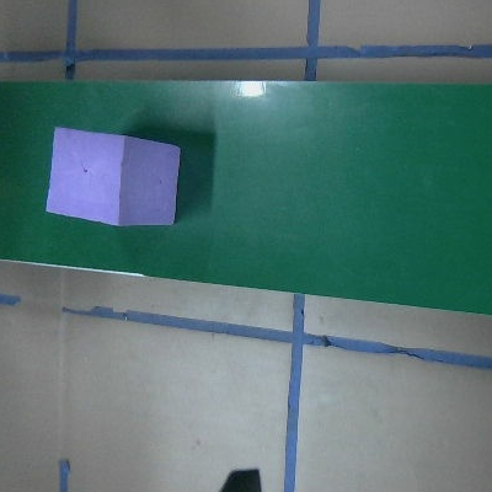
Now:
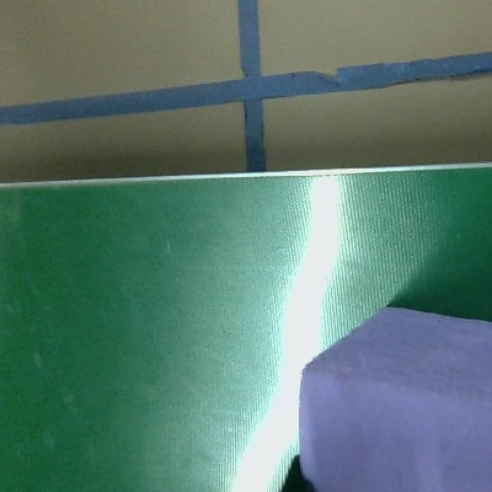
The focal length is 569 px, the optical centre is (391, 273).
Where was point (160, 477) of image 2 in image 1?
[256, 233]
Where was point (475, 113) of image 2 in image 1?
[429, 75]
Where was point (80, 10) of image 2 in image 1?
out of view
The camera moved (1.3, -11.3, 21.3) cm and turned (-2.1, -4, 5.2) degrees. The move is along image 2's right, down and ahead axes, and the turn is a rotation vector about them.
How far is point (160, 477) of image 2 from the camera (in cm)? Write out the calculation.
Same point in image 1: (256, 233)
Lens distortion: small
Corrected for the turn = (256, 233) rotated by (2.1, 4, -5.2) degrees = (293, 223)
Shift in y = 223 - 477 = -254 px
Pixels from centre = 223 - 273 = -50 px
Depth = (focal length · move down - pixels from centre · move ahead) / shift = (569 · (-11.3) - (-50) · 21.3) / (-254) = (-6429.7 - (-1065)) / (-254) = -5364.7 / (-254) = 21.1 cm
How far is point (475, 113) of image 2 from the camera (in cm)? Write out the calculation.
Same point in image 1: (429, 75)
Lens distortion: small
Corrected for the turn = (429, 75) rotated by (2.1, 4, -5.2) degrees = (450, 46)
Shift in y = 46 - 113 = -67 px
Pixels from centre = 46 - 273 = -227 px
Depth = (focal length · move down - pixels from centre · move ahead) / shift = (569 · (-11.3) - (-227) · 21.3) / (-67) = (-6429.7 - (-4835.1)) / (-67) = -1594.6 / (-67) = 23.8 cm
